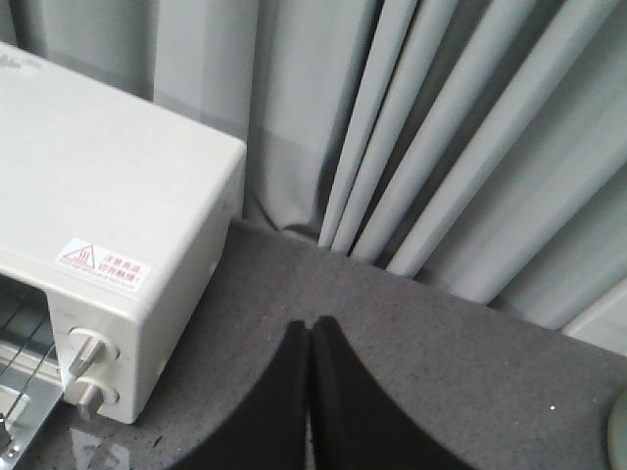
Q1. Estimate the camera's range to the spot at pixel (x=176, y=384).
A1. Maybe 48.3 centimetres.

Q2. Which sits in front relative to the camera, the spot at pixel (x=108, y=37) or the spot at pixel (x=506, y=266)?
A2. Should be the spot at pixel (x=108, y=37).

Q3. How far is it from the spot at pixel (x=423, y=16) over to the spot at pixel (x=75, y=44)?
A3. Roughly 37.1 centimetres in a straight line.

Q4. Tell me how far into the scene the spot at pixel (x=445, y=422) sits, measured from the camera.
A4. 54.0 centimetres or so.

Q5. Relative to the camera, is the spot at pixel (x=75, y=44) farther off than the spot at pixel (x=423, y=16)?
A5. Yes

